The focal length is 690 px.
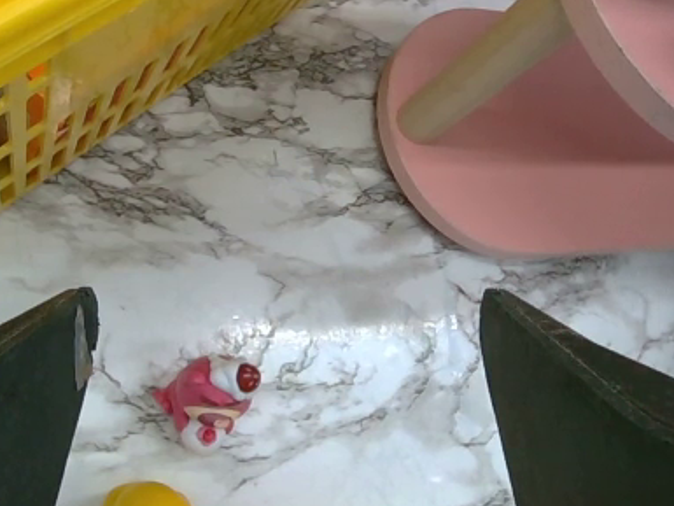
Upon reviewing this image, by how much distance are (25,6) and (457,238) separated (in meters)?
0.337

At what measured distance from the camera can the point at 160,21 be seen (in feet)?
0.795

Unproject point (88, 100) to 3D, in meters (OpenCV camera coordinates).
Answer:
(-0.101, -0.062, 0.272)

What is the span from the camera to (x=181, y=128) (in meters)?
0.401

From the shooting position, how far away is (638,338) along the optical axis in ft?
1.644

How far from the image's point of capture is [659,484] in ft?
0.246

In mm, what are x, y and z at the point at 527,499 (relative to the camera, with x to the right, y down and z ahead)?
(33, 42, 121)

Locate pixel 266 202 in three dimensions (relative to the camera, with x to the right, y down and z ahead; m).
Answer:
(-0.043, -0.031, 0.412)

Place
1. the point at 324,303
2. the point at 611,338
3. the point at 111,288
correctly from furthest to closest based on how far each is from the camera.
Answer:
the point at 611,338
the point at 324,303
the point at 111,288

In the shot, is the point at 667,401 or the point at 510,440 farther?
the point at 510,440

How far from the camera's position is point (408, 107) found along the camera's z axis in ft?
1.366

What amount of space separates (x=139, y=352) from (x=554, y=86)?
0.337 metres

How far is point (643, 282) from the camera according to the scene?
0.517 meters

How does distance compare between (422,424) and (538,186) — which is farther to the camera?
(538,186)

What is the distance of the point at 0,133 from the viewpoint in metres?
0.230

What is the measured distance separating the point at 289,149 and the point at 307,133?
17 millimetres

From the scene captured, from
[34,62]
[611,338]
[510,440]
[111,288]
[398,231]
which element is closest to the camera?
[510,440]

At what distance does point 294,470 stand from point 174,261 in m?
0.133

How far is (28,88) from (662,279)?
0.473 meters

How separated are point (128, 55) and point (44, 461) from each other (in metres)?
0.172

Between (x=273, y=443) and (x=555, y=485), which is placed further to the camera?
(x=273, y=443)

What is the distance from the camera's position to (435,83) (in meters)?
0.389

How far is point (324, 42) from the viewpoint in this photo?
0.457 m
